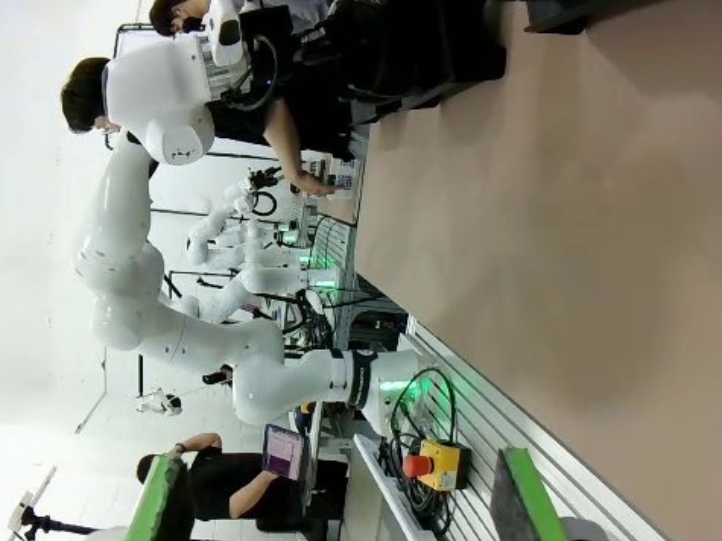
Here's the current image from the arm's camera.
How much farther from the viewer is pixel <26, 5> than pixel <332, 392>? about 2616 mm
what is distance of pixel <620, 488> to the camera about 338 mm
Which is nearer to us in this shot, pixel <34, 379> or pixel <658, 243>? pixel <658, 243>
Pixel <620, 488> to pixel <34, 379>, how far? about 5014 mm
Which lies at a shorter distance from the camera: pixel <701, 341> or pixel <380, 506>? pixel <701, 341>
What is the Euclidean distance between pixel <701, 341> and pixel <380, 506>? about 975 mm
